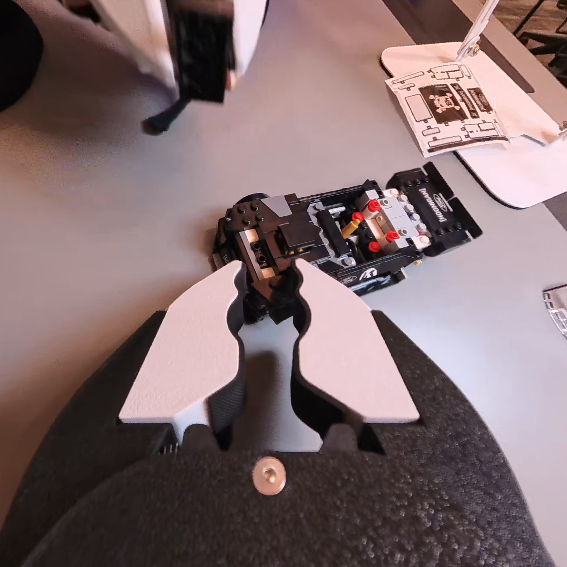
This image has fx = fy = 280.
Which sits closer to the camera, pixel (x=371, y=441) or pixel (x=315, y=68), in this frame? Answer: pixel (x=371, y=441)
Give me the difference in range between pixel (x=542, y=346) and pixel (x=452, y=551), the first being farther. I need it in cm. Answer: 16.3
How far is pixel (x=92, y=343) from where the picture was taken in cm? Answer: 13.7
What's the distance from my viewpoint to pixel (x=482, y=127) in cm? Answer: 27.1
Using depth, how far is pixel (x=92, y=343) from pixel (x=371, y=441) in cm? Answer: 13.9
